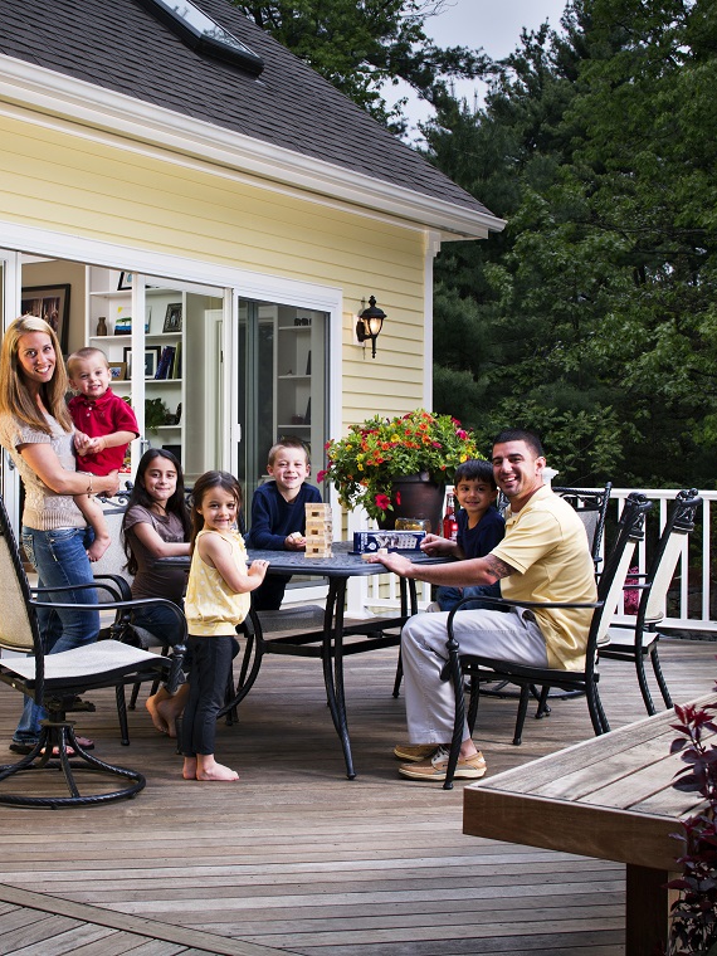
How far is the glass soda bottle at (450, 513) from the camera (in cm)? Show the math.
Opposite edges: (450, 486), (450, 540)
Actual size ≈ 23.9 cm
Apparent size = 540 − 486 = 54 px
Focal length ≈ 1260 px
Depth = focal length × actual size / apparent size = 1260 × 23.9 / 54 = 557.7 cm
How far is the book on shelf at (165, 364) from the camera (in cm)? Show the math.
Opposite edges: (168, 346), (164, 379)
Actual size ≈ 24.5 cm
Apparent size = √((168 − 164)² + (379 − 346)²) = 33 px
Depth = focal length × actual size / apparent size = 1260 × 24.5 / 33 = 935.5 cm
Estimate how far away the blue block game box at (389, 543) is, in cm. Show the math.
Opposite edges: (353, 542), (422, 541)
Actual size ≈ 26.4 cm
Apparent size = √((422 − 353)² + (542 − 541)²) = 69 px
Depth = focal length × actual size / apparent size = 1260 × 26.4 / 69 = 482.1 cm
